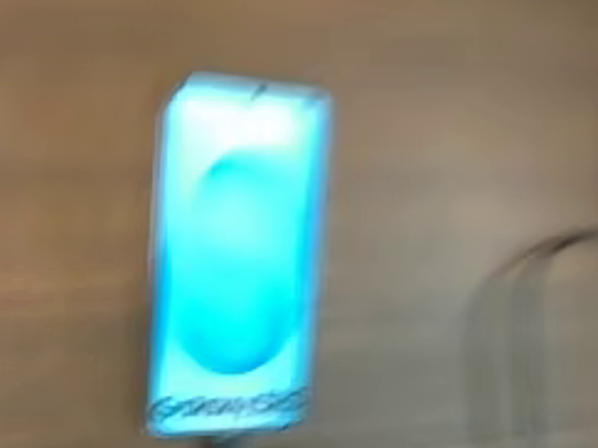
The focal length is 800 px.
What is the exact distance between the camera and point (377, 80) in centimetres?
37.2

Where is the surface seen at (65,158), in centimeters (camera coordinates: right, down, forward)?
(-9.1, -2.5, 31.0)

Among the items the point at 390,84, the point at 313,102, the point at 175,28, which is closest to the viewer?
the point at 175,28

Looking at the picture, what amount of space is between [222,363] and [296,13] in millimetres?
155

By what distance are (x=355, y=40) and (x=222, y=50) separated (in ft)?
0.216

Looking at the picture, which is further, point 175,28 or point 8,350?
point 175,28

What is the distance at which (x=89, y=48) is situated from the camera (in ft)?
1.026

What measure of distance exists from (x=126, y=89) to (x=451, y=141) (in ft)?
0.530

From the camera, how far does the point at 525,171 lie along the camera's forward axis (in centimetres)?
41.4

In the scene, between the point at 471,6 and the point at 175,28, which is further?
the point at 471,6

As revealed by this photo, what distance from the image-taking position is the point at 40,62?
305 millimetres

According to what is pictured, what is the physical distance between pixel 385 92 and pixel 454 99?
40mm

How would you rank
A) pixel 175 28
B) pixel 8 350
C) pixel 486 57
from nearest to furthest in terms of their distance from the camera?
pixel 8 350, pixel 175 28, pixel 486 57

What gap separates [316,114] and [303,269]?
0.068 metres

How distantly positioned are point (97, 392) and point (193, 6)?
0.163 metres

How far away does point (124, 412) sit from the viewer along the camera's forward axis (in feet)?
1.066

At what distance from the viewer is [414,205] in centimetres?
38.4

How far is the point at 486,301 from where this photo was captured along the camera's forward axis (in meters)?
0.407

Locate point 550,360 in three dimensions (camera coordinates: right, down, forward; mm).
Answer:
(134, 73, 428)

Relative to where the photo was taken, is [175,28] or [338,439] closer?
[175,28]

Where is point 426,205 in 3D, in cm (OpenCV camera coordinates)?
(6.2, -0.9, 38.8)

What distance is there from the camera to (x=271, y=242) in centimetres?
34.2

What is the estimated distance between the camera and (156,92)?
326mm
